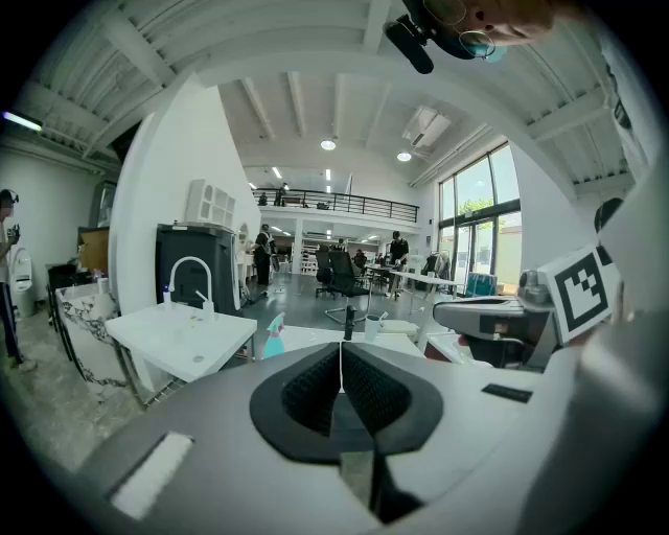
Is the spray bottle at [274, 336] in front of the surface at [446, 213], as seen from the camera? yes
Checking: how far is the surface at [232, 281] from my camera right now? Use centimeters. Roughly 129.7 centimeters from the viewpoint.
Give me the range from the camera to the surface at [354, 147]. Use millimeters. The depth is 5510 millimeters.
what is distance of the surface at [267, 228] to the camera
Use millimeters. It's roughly 3612 millimeters from the lens.
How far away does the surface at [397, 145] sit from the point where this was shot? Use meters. The camera is 4.904 meters from the surface at [397, 145].
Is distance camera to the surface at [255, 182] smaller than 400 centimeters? no
